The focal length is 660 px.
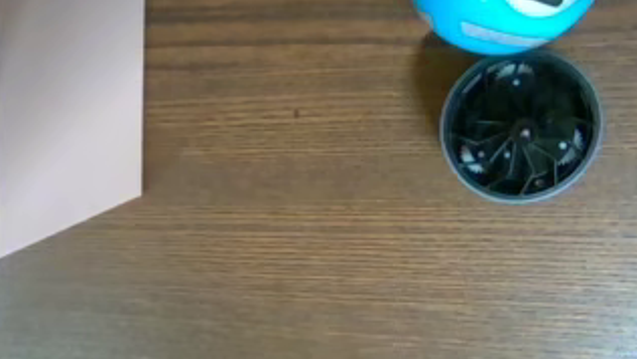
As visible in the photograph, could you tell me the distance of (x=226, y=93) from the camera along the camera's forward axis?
0.271m

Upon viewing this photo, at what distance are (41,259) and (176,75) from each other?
0.112 metres

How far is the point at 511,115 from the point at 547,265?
67mm

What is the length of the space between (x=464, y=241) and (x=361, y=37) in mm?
90

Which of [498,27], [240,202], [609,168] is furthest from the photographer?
[240,202]

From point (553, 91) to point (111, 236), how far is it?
0.628ft

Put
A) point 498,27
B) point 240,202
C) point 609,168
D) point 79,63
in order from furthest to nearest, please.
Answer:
point 240,202, point 609,168, point 79,63, point 498,27

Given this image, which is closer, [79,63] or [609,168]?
[79,63]

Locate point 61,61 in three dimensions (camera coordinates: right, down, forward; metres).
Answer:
(-0.085, -0.039, 0.212)

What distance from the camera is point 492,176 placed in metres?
0.238

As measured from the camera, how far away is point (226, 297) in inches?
11.28

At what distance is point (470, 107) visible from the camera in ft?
0.769

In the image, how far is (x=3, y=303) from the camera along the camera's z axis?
1.009ft

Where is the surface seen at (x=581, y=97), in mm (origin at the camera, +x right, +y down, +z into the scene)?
(87, -27, 228)

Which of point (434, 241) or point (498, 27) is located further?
point (434, 241)

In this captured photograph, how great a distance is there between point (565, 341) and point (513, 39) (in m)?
0.128

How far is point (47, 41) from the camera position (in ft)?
0.667

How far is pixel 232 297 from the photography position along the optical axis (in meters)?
0.286

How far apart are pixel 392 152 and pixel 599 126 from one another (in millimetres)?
74

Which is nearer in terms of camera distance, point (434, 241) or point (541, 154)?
point (541, 154)

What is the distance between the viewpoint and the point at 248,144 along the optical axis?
27.3 centimetres

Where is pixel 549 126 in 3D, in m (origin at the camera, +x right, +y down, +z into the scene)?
(0.078, -0.018, 0.231)

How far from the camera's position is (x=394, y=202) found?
0.877 ft
